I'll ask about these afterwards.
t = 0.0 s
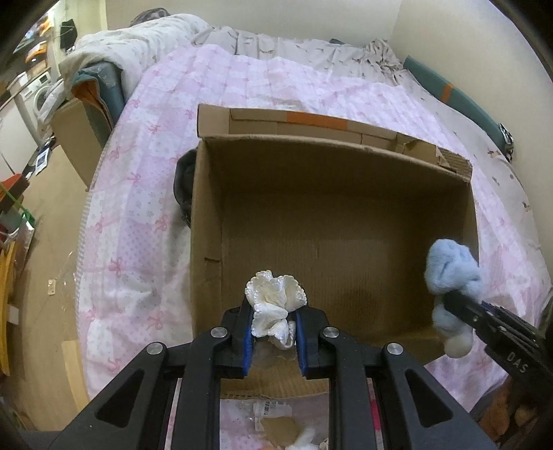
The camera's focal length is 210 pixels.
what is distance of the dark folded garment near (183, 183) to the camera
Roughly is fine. roughly 242 mm
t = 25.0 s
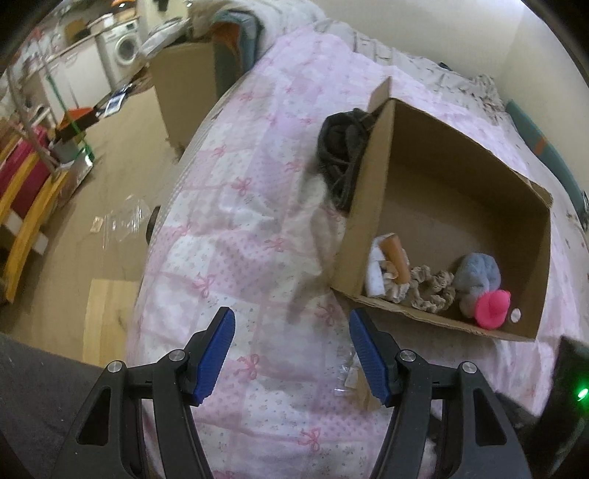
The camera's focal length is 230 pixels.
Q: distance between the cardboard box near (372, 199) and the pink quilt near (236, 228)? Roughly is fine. roughly 143 mm
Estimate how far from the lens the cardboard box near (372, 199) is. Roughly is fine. roughly 166 mm
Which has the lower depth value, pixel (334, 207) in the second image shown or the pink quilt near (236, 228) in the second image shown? the pink quilt near (236, 228) in the second image shown
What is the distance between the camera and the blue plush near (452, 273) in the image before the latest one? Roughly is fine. roughly 121 mm
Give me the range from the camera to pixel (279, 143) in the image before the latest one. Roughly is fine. roughly 138 mm
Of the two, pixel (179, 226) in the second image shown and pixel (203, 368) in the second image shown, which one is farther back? pixel (179, 226) in the second image shown
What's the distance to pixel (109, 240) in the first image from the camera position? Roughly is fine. roughly 219 mm
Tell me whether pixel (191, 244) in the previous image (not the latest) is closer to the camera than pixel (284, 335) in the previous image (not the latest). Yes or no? no
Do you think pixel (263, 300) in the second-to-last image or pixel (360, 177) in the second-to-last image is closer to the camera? pixel (263, 300) in the second-to-last image
